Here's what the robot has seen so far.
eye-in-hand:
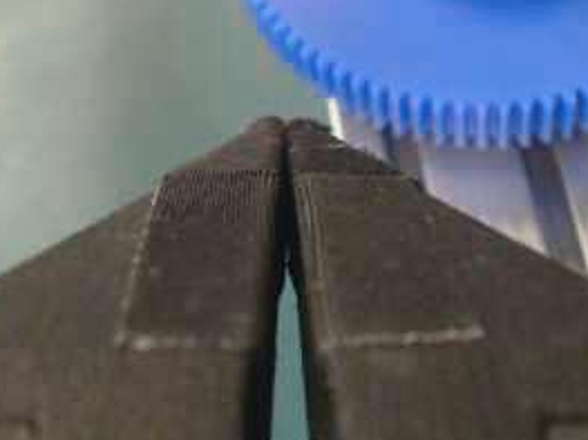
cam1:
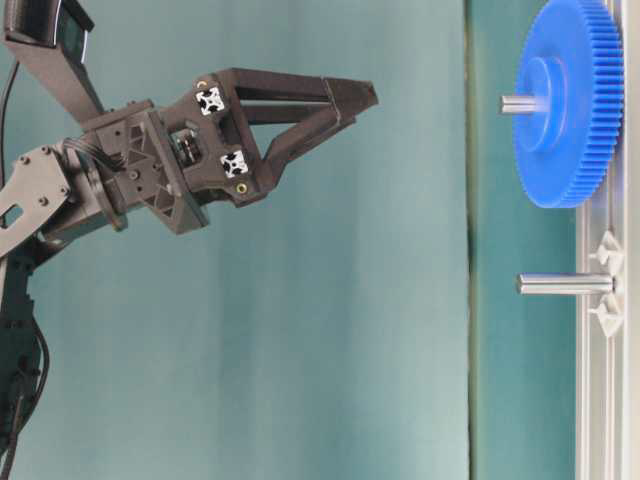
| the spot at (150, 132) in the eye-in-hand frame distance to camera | 369 mm |
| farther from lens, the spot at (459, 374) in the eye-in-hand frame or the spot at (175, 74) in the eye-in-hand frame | the spot at (175, 74) in the eye-in-hand frame |
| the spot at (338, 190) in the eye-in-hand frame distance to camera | 128 mm |
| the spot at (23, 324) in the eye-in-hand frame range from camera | 99 mm |
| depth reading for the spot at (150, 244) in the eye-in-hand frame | 115 mm |
